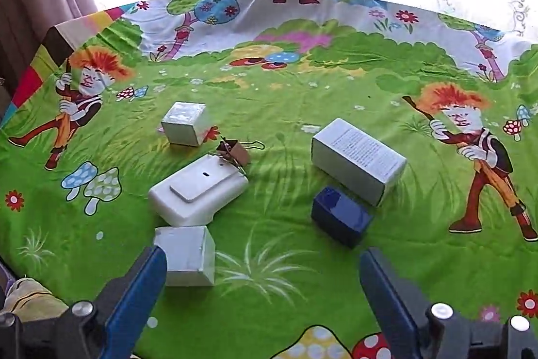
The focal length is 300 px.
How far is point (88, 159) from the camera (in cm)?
35.4
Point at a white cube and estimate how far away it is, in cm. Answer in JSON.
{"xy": [186, 254], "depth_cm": 21.5}
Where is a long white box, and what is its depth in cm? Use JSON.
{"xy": [358, 159], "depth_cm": 25.6}
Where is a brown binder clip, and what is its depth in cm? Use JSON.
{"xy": [235, 152], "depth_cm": 29.7}
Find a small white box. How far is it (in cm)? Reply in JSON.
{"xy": [184, 122], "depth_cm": 32.3}
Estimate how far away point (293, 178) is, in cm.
29.6
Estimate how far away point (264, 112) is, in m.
0.373
